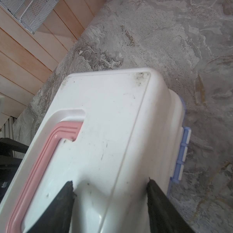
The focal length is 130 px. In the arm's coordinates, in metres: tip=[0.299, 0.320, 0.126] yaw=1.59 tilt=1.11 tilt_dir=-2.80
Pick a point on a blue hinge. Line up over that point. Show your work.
Blue hinge: pixel (182, 153)
Where the gripper would land: (105, 188)
Gap right in the image ≈ 0.054 m
Gap up in the image ≈ 0.026 m
Image right, in the arm's axes = (cos(yaw), sin(yaw)) = (cos(1.59), sin(1.59)) = (-0.019, 1.000)
Image up, in the arm's axes = (-sin(yaw), cos(yaw)) = (-1.000, -0.019)
Move = gap right · image right + gap up · image up = 0.054 · (-0.019, 1.000) + 0.026 · (-1.000, -0.019) = (-0.027, 0.054) m
Goal = tip + move = (0.299, 0.320) + (-0.027, 0.054) = (0.272, 0.374) m
Length of the move = √((-0.027)² + 0.054²) = 0.060 m
Already lined up (within 0.02 m)? 0.060 ≥ 0.02, so no
